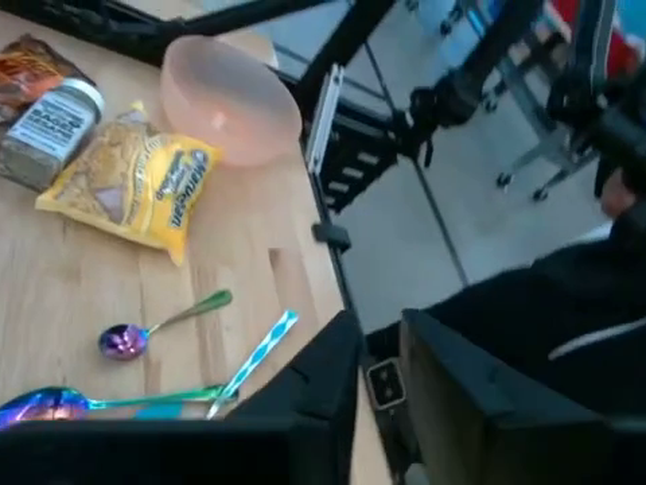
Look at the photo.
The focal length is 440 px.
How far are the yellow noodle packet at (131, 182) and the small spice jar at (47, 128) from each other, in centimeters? Around 7.7 cm.
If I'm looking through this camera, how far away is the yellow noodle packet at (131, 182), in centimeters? Around 37.7 cm.
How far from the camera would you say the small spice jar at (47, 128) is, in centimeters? Around 35.8 cm.
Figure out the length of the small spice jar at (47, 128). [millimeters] Around 117 mm.
